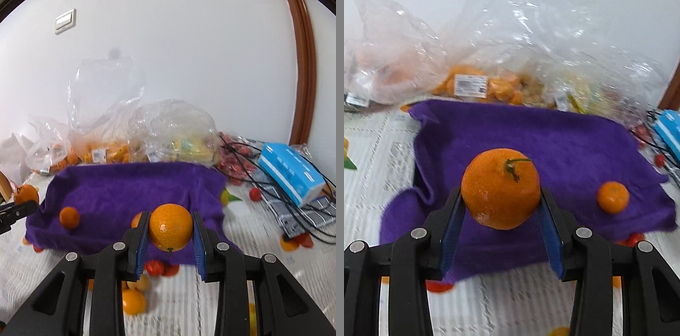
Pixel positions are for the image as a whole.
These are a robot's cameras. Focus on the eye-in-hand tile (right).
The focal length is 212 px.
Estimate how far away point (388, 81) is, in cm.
25.9
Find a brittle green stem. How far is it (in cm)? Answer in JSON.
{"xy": [509, 165], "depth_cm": 9.7}
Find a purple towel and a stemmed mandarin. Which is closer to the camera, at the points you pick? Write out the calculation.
Purple towel: at (538, 137), depth ≈ 32.1 cm
Stemmed mandarin: at (501, 188), depth ≈ 9.2 cm
Depths: 9.2 < 32.1
Closer: stemmed mandarin
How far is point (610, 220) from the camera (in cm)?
22.7
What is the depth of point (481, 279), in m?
0.16
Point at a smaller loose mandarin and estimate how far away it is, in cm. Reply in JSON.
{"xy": [613, 197], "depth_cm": 22.2}
